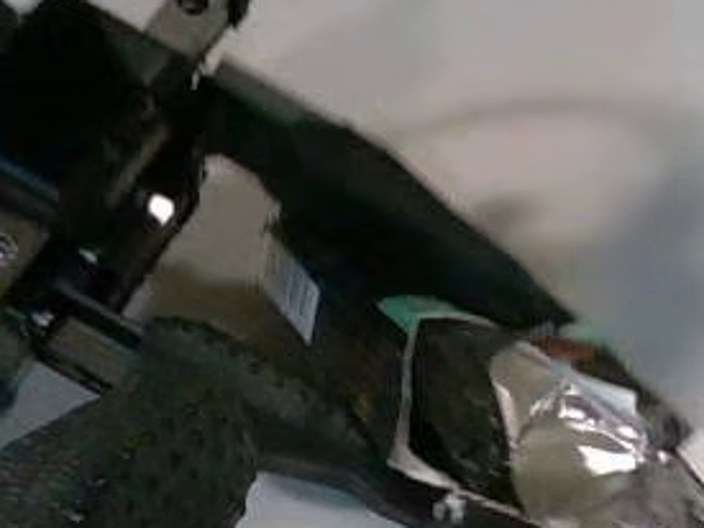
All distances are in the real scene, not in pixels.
Operator: Let me check the distance from the spot at x=103, y=65 to the spot at x=98, y=362. Use a full sentence.
Robot: Measured in 3D, the distance from the spot at x=103, y=65 to the spot at x=98, y=362 is 50 millimetres.
Operator: Do you think the spot at x=98, y=362 or the spot at x=574, y=501 is closer to the camera? Use a full sentence.
Robot: Depth-wise, of the spot at x=98, y=362 and the spot at x=574, y=501, the nearer is the spot at x=574, y=501.
Operator: From the camera's viewpoint, is the spot at x=111, y=480 closer in than the spot at x=203, y=108? Return a boolean.
Robot: True
